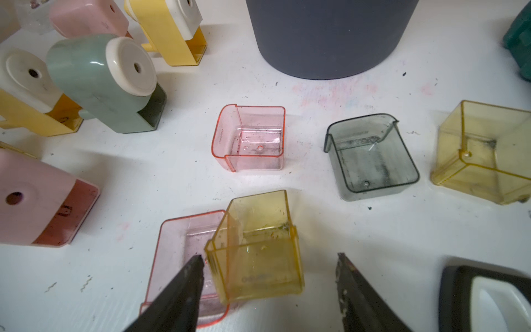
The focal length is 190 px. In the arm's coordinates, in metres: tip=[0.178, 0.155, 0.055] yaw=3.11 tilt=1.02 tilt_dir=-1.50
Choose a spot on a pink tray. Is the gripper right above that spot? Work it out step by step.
Pink tray: pixel (175, 239)
Going straight down, the gripper lands at: (281, 274)
Error right in the image ≈ -0.092 m
Error up in the image ≈ 0.024 m
Image right, in the arm's axes = (cos(yaw), sin(yaw)) = (cos(3.11), sin(3.11)) = (-1.000, 0.032)
Image up, in the arm's axes = (-sin(yaw), cos(yaw)) = (-0.032, -1.000)
Move = error right · image right + error up · image up = -0.092 · (-1.000, 0.032) + 0.024 · (-0.032, -1.000) = (0.091, -0.027) m
Goal = tip + move = (0.178, 0.155) + (0.091, -0.027) = (0.269, 0.128) m
Length of the move = √(0.091² + (-0.027)²) = 0.095 m
Lined up (within 0.02 m)? 0.095 ≥ 0.02, so no
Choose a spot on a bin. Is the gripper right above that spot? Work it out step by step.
Bin: pixel (331, 37)
Going straight down, the gripper lands at: (281, 274)
Error right in the image ≈ 0.057 m
Error up in the image ≈ 0.182 m
Image right, in the arm's axes = (cos(yaw), sin(yaw)) = (cos(3.11), sin(3.11)) = (-1.000, 0.032)
Image up, in the arm's axes = (-sin(yaw), cos(yaw)) = (-0.032, -1.000)
Move = error right · image right + error up · image up = 0.057 · (-1.000, 0.032) + 0.182 · (-0.032, -1.000) = (-0.063, -0.180) m
Goal = tip + move = (0.178, 0.155) + (-0.063, -0.180) = (0.115, -0.025) m
Length of the move = √((-0.063)² + (-0.180)²) = 0.191 m
Lined up (within 0.02 m)? 0.191 ≥ 0.02, so no
